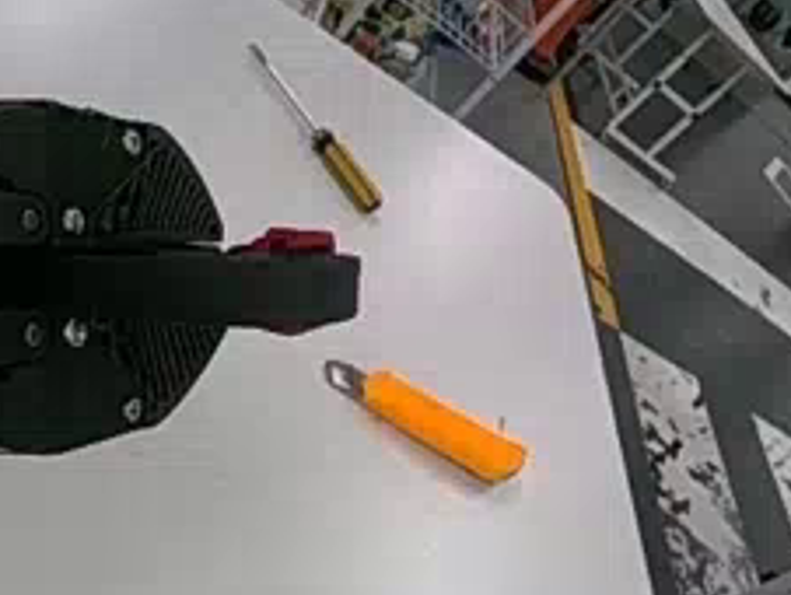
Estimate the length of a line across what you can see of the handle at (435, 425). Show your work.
Real span ≈ 11.7 cm
Opposite edges: (364, 386), (517, 471)
Span in pixels = √((517 - 364)² + (471 - 386)²) = 175 px
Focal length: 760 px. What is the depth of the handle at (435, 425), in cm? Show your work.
Depth = focal length · real span / span in pixels = 760 · 11.7 / 175 = 50.8 cm
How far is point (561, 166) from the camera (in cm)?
308.8
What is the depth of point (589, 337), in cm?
72.7
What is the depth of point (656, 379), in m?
2.472
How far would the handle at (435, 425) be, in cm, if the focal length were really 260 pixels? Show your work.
Depth = focal length · real span / span in pixels = 260 · 11.7 / 175 = 17.4 cm
